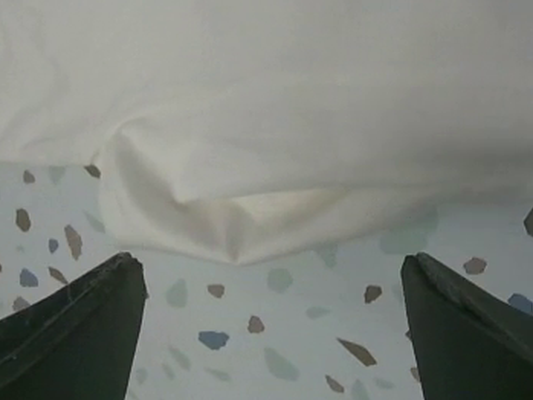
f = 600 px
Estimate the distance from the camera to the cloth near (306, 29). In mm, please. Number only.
206
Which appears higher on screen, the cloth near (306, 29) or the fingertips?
the cloth near (306, 29)
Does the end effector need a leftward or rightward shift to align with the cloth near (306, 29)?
right
